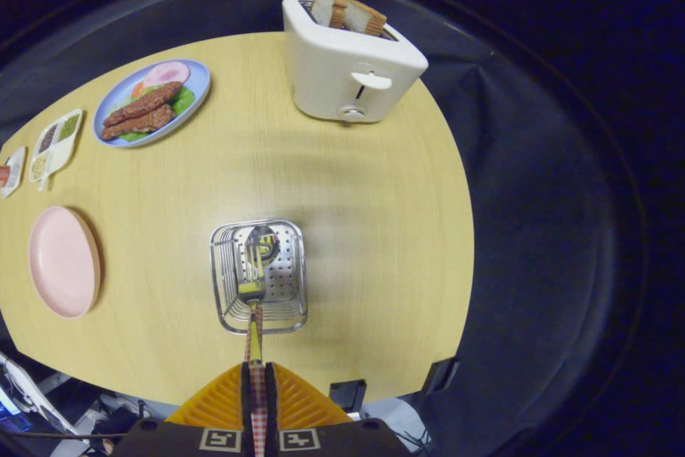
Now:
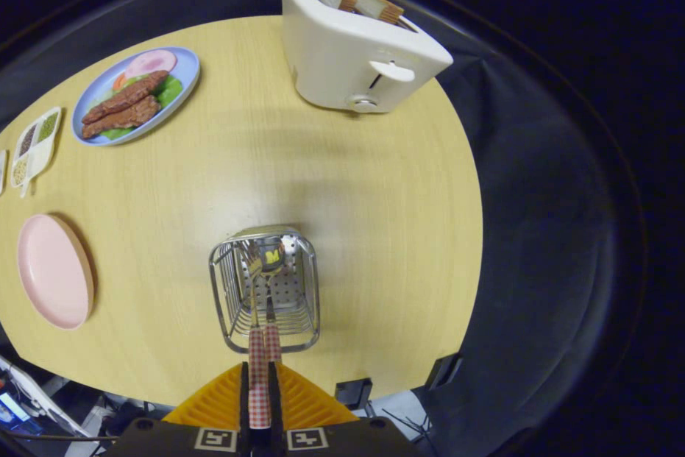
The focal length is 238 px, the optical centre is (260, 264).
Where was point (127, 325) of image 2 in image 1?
[129, 317]
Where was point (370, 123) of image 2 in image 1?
[361, 132]
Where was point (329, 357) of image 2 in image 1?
[323, 357]
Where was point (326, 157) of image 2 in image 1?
[321, 164]
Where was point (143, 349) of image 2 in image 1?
[142, 342]
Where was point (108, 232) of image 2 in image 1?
[119, 227]
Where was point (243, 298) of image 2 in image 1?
[240, 290]
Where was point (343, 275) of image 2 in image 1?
[336, 273]
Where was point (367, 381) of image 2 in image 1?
[361, 382]
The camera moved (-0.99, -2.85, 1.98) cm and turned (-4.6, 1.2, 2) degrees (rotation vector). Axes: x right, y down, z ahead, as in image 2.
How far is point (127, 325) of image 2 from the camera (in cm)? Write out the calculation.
Same point in image 1: (129, 317)
Lens distortion: too large to triangulate
Depth by eye ≈ 31.0 cm
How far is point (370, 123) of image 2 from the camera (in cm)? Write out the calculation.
Same point in image 1: (361, 132)
Lens distortion: too large to triangulate
Depth by eye ≈ 22.1 cm
